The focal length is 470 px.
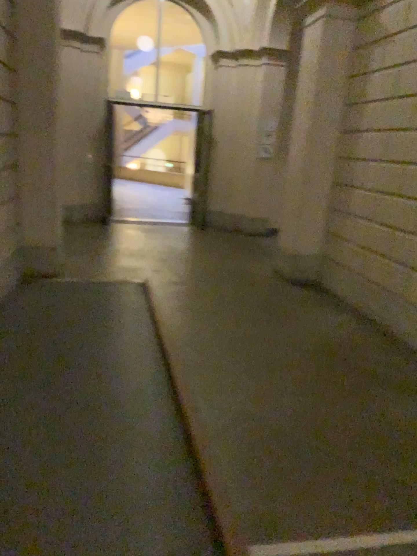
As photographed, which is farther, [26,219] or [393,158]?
[26,219]

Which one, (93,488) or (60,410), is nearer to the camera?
(93,488)

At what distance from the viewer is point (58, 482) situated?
1.59m

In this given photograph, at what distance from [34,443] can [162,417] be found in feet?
1.79

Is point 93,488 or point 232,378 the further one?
point 232,378

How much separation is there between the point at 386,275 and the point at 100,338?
261 cm

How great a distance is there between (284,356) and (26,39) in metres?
3.66

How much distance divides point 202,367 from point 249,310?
133 cm

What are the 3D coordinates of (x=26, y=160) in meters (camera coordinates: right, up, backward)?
(-1.75, 1.07, -4.49)

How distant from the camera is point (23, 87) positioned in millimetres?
4324

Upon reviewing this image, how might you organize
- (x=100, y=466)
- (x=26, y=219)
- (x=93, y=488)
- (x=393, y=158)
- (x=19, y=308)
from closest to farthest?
(x=93, y=488) → (x=100, y=466) → (x=19, y=308) → (x=393, y=158) → (x=26, y=219)

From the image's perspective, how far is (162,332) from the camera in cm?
359

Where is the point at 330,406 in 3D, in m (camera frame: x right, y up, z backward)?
(0.75, -0.82, -2.87)

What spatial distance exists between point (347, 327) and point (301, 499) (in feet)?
7.77

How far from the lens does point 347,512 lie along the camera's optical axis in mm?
2016

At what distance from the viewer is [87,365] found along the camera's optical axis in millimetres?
2643

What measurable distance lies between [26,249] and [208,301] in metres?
1.91

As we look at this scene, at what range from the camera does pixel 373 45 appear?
4555 millimetres

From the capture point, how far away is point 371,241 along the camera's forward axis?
4.48 metres

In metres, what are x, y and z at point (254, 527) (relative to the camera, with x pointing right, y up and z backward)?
(0.19, -1.04, -1.90)

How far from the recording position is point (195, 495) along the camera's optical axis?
5.11ft

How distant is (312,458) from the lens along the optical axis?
2.36 meters

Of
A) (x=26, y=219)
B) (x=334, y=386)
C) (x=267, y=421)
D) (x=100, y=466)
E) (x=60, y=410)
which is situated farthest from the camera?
(x=26, y=219)
